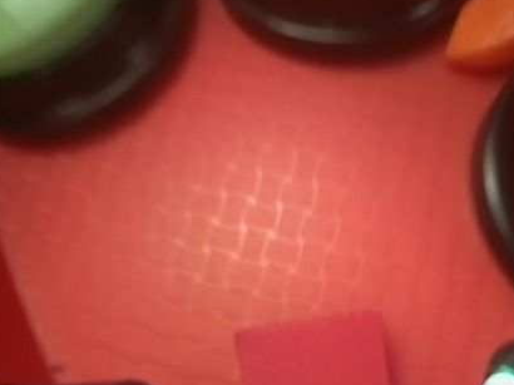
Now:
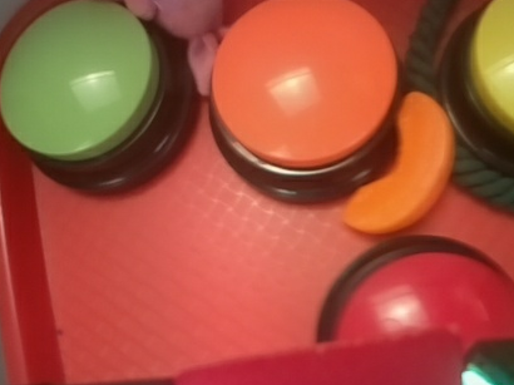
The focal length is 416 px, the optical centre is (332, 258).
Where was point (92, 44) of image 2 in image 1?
out of view
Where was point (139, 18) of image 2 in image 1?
out of view
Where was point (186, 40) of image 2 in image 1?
out of view
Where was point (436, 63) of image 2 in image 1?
out of view
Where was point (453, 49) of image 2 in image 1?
out of view
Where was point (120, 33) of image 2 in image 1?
out of view
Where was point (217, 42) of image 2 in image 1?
out of view
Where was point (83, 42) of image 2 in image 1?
out of view
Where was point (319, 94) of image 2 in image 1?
out of view
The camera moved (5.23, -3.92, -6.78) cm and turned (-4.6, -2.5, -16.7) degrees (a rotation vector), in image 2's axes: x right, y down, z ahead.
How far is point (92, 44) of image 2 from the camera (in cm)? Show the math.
Same point in image 1: out of view, so can't triangulate
Depth ≈ 16.3 cm
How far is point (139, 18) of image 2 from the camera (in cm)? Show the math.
Same point in image 1: out of view, so can't triangulate
Depth ≈ 16.7 cm
